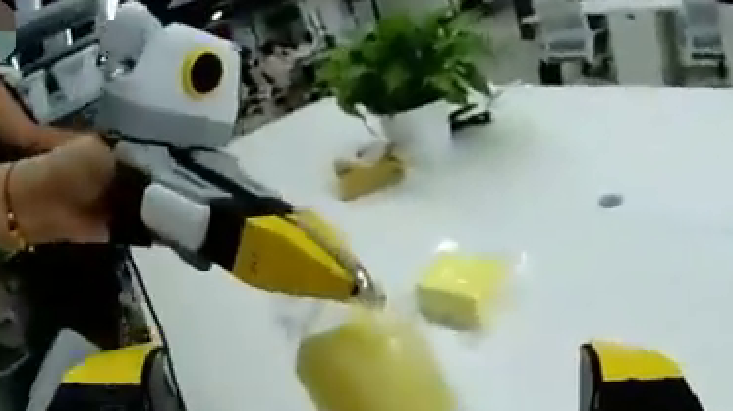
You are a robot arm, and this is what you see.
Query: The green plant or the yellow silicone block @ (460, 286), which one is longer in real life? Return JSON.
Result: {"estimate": "green plant"}
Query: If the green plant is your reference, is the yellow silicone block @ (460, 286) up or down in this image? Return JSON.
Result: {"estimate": "down"}
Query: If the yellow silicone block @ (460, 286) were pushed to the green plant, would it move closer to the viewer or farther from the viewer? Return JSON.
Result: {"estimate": "farther"}
